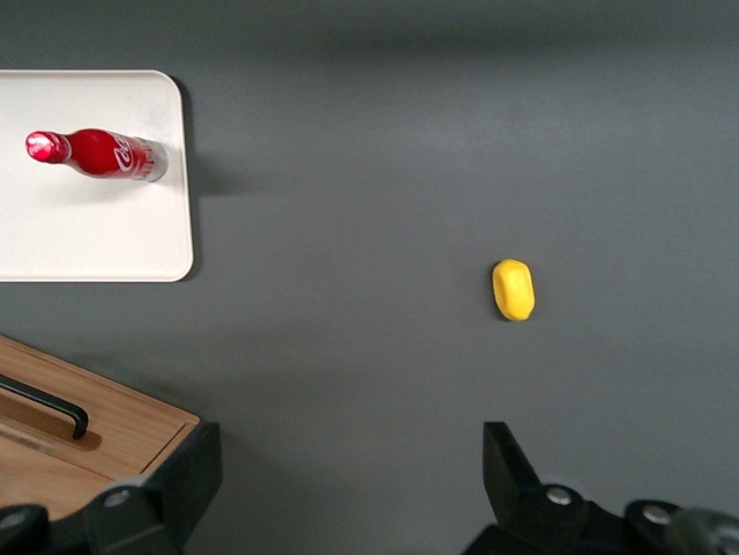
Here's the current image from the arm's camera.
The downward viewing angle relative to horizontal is 79 deg.
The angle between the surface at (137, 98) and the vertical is 89 deg.
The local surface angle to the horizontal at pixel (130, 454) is 90 deg.
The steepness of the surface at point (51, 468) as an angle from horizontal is 44 deg.
